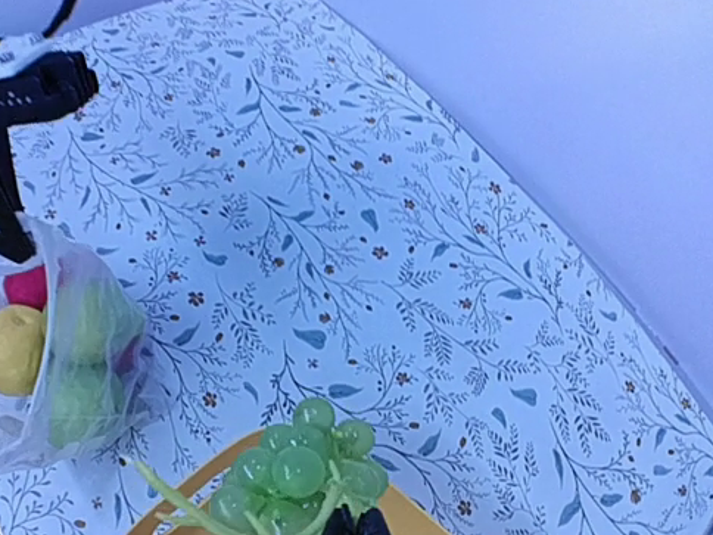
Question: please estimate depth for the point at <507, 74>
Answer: The point at <507, 74> sits about 0.59 metres away.

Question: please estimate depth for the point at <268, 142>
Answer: The point at <268, 142> sits about 0.60 metres away.

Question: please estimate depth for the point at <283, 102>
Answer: The point at <283, 102> sits about 0.65 metres away.

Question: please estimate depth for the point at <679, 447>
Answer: The point at <679, 447> sits about 0.48 metres away.

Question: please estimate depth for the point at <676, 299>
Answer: The point at <676, 299> sits about 0.52 metres away.

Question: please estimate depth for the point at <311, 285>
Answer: The point at <311, 285> sits about 0.51 metres away.

